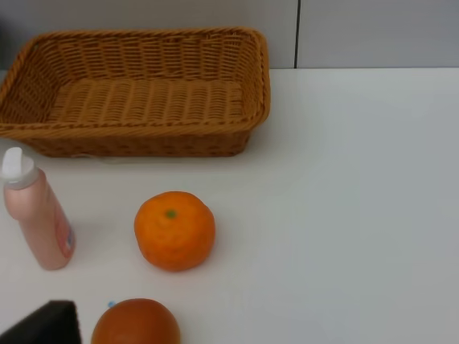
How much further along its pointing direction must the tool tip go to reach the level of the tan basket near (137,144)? 39.4cm
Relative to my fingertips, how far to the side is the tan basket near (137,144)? 12.7cm to the left
